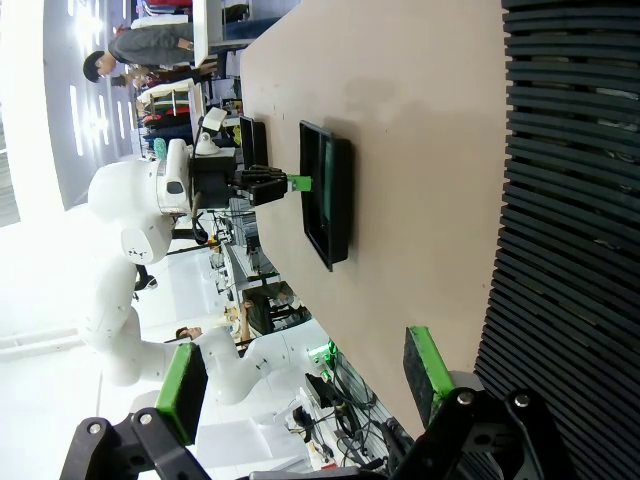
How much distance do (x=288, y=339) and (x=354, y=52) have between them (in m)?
0.845

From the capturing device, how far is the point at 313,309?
738 mm

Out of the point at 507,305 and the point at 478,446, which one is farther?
the point at 507,305

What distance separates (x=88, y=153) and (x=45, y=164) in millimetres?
1487

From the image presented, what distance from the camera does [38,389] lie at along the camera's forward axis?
306.0 centimetres

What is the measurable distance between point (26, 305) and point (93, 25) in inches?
178.77

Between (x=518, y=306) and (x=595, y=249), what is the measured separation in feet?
0.251

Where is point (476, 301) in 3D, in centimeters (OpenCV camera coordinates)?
(13.4, 4.7, 29.2)

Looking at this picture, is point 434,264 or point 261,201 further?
point 261,201

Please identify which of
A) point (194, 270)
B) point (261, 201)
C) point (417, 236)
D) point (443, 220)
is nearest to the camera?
point (443, 220)

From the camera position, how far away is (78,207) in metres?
3.491

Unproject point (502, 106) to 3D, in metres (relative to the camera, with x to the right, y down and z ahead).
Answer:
(0.128, -0.100, 0.222)

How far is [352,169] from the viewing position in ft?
1.481

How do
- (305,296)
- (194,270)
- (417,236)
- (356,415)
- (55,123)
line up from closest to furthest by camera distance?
1. (417,236)
2. (305,296)
3. (356,415)
4. (194,270)
5. (55,123)

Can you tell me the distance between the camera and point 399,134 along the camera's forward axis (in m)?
0.346

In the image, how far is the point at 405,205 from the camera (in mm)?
366

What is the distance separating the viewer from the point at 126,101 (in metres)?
5.975

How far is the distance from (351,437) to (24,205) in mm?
4161

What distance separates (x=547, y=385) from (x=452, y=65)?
0.829 feet

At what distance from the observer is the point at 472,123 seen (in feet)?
0.833

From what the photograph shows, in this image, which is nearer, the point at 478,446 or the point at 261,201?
the point at 478,446

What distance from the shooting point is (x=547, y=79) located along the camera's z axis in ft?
0.528

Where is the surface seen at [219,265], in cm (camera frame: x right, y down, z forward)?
(-78.9, 14.3, 272.8)
